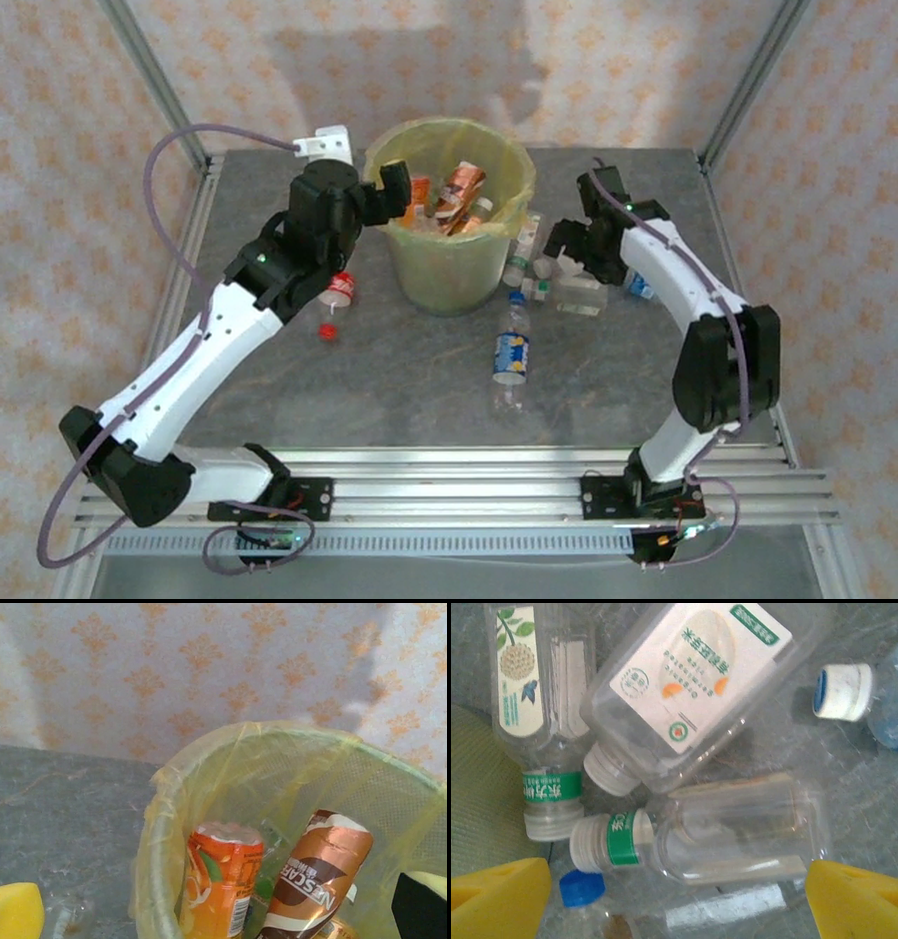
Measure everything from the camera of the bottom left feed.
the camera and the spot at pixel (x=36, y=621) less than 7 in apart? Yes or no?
no
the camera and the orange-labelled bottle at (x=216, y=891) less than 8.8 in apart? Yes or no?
no
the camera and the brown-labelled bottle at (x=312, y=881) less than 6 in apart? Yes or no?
no
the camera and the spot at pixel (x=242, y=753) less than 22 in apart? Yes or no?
yes
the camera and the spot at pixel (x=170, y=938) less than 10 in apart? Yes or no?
yes
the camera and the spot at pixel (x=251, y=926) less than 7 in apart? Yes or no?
no
